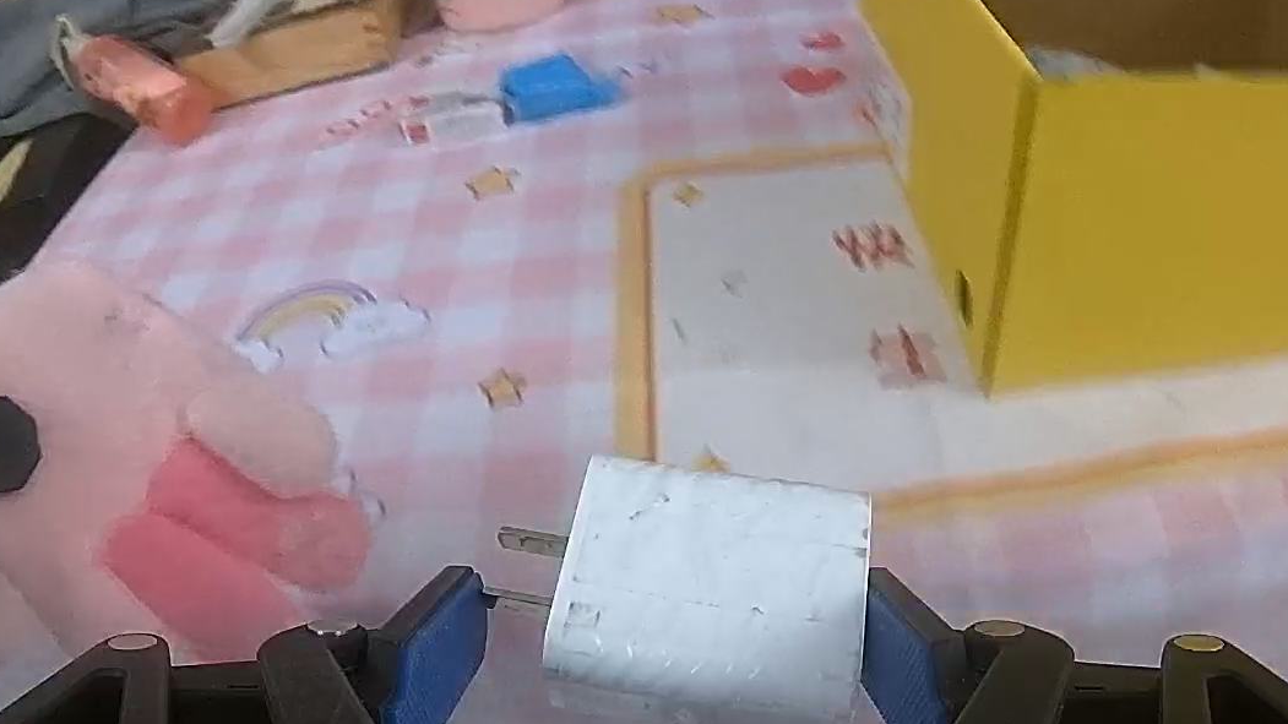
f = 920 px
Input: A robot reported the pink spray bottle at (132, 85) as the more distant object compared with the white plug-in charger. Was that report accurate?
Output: yes
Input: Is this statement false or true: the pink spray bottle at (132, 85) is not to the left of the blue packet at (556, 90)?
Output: false
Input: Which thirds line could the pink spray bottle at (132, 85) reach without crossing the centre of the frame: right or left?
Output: left
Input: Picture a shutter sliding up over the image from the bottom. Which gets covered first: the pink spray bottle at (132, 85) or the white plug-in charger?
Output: the white plug-in charger
